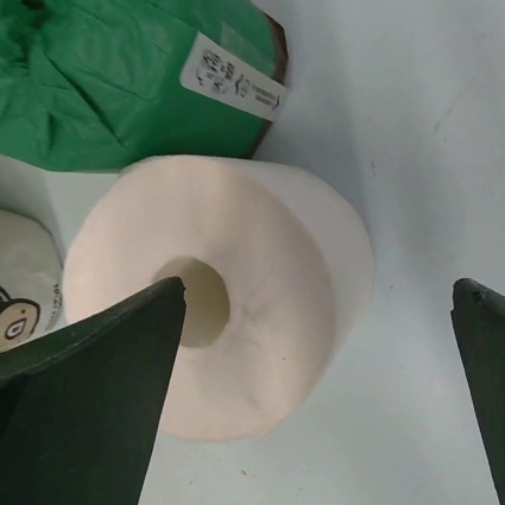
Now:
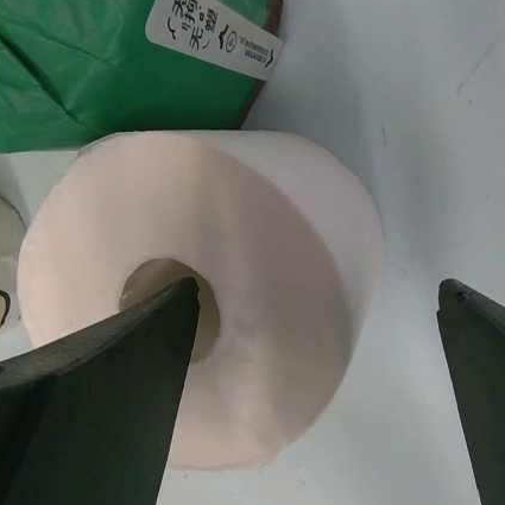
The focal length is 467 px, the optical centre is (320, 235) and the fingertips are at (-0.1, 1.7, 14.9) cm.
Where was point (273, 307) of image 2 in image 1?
[274, 298]
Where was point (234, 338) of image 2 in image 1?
[242, 323]
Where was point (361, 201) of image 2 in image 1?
[353, 224]
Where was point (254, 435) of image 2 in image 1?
[257, 408]
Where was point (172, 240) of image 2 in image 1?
[194, 243]
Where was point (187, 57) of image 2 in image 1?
[210, 100]
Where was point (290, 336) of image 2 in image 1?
[288, 322]
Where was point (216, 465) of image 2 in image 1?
[222, 437]
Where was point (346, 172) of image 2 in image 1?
[341, 200]
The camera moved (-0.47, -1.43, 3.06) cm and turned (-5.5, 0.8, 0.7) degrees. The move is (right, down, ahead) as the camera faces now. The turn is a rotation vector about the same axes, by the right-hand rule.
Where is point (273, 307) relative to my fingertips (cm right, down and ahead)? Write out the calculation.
Match in image 1: (274, 298)
Lens distortion: small
With the camera's turn undone = (274, 298) rotated by (5.5, -0.8, -0.7) degrees = (268, 253)
Disparity in y = 253 - 307 = -54 px
Pixels from centre = 253 - 235 = 18 px
Depth = (focal length × move down - pixels from centre × move ahead) / disparity = (467 × (-1.43) - 18 × 3.06) / (-54) = (-667.81 - 55.08) / (-54) = -722.89 / (-54) = 13.4 cm
Right of the camera = (x - centre x) × depth / focal length = (273 - 320) × 13.4 / 467 = -1.3 cm
Down from the camera = (y - centre y) × depth / focal length = (307 - 235) × 13.4 / 467 = 2.1 cm
From the fingertips = (right, down, depth) - fingertips = (-1.3, 2.1, 13.4) - (-0.1, 1.7, 14.9) = (-1.2, 0.4, -1.5) cm
Is that point where the fingertips would close? yes
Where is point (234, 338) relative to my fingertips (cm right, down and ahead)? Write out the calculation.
Match in image 1: (242, 323)
Lens distortion: small
With the camera's turn undone = (242, 323) rotated by (5.5, -0.8, -0.7) degrees = (237, 278)
Disparity in y = 278 - 338 = -60 px
Pixels from centre = 278 - 235 = 43 px
Depth = (focal length × move down - pixels from centre × move ahead) / disparity = (467 × (-1.43) - 43 × 3.06) / (-60) = (-667.81 - 131.58) / (-60) = -799.39 / (-60) = 13.3 cm
Right of the camera = (x - centre x) × depth / focal length = (234 - 320) × 13.3 / 467 = -2.4 cm
Down from the camera = (y - centre y) × depth / focal length = (338 - 235) × 13.3 / 467 = 2.9 cm
From the fingertips = (right, down, depth) - fingertips = (-2.4, 2.9, 13.3) - (-0.1, 1.7, 14.9) = (-2.3, 1.2, -1.6) cm
Is that point where the fingertips would close? maybe
